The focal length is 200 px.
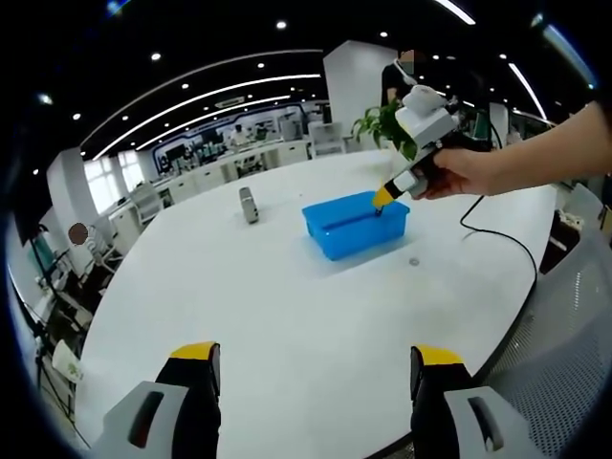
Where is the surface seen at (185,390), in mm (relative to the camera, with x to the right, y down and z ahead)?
(-51, 55, 51)

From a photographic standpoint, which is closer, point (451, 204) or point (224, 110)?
point (451, 204)

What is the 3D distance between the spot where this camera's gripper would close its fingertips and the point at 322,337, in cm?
10.6

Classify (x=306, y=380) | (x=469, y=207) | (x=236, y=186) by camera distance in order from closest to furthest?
(x=306, y=380) → (x=469, y=207) → (x=236, y=186)

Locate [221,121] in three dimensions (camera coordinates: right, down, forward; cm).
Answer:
(-250.2, -329.9, 405.3)

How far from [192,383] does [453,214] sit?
518 millimetres

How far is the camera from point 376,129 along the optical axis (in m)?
0.645

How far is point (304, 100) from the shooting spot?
4202mm

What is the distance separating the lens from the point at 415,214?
411 millimetres

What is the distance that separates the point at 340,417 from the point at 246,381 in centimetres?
10.5

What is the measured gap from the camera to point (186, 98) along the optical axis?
2840 millimetres

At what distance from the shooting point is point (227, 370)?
0.183 m

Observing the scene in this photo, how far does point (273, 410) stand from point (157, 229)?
0.808m

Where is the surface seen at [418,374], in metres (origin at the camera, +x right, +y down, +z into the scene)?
(0.048, 0.059, 0.073)

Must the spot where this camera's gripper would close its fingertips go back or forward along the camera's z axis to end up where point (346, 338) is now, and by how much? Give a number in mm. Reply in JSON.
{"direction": "forward", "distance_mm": 92}

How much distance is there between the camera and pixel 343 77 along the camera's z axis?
7.988ft

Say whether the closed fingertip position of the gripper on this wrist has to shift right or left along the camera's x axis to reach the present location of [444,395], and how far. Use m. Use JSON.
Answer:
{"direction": "right", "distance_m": 0.044}

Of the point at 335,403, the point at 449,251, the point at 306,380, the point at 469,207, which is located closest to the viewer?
the point at 335,403

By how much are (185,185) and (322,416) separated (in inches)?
110.42

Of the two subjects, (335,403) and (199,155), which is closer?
(335,403)

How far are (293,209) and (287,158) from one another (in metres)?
2.334

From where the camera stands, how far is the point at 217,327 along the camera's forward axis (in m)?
0.236

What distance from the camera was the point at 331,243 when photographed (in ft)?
0.977

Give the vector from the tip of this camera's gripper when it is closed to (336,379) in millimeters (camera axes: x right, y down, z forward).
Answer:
(15, 70, 53)

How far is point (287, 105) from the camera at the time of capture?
13.842ft

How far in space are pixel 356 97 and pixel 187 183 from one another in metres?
2.780

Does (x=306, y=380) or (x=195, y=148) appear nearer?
(x=306, y=380)
